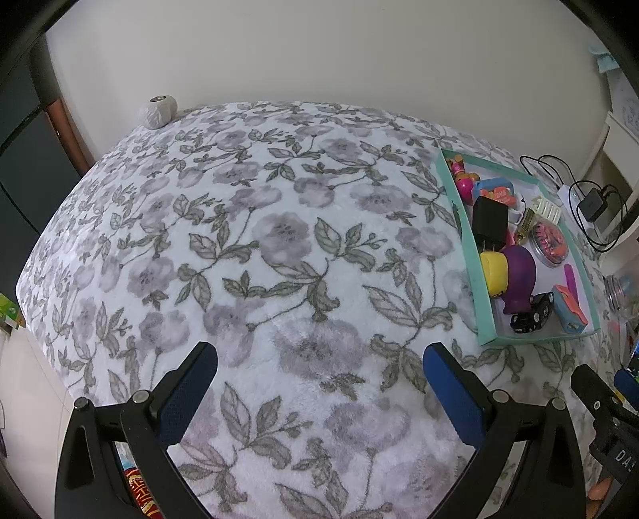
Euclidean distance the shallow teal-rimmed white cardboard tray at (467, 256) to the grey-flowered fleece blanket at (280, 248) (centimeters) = 21
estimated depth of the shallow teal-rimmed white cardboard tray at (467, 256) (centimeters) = 24
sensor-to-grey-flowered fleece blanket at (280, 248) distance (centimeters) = 26
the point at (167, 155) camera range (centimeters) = 39
